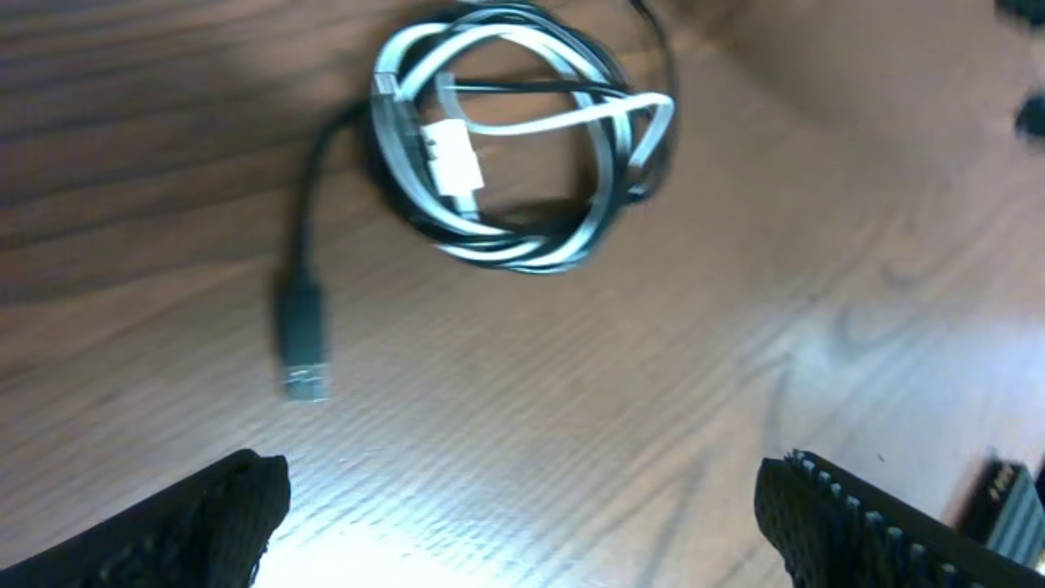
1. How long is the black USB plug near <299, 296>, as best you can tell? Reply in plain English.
close to 0.043 metres
